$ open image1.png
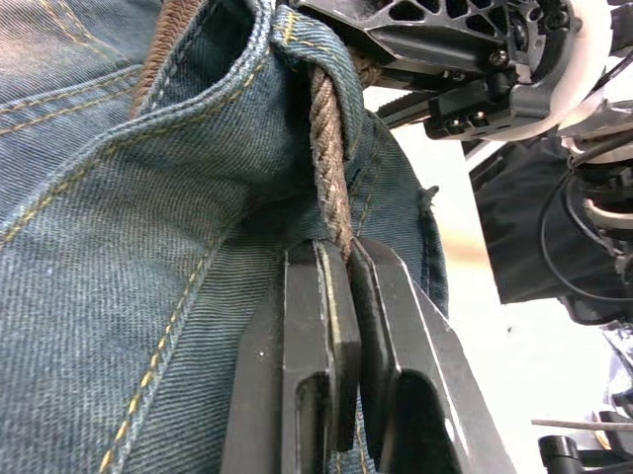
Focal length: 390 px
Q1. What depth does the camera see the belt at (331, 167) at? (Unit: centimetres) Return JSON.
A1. {"result_cm": 8.4}

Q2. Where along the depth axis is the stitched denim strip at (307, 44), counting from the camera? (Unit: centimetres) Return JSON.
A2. {"result_cm": 8.3}

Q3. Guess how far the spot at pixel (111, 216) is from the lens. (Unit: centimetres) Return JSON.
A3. {"result_cm": 7.9}

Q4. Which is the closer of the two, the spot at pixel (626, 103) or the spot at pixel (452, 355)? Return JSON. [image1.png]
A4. {"result": "spot at pixel (452, 355)"}

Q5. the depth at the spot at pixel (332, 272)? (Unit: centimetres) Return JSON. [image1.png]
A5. {"result_cm": 7.4}

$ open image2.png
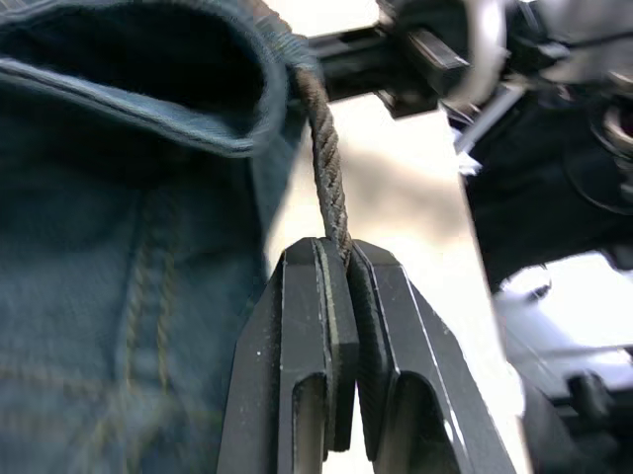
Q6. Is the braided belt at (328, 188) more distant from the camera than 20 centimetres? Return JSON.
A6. {"result": false}

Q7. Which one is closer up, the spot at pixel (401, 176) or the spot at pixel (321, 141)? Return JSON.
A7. {"result": "spot at pixel (321, 141)"}

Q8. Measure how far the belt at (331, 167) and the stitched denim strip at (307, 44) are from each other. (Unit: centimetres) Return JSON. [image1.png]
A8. {"result_cm": 2.7}

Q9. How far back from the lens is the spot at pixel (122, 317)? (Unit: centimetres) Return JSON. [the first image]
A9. {"result_cm": 7.4}

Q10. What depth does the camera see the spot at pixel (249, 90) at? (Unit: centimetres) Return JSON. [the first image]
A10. {"result_cm": 8.2}

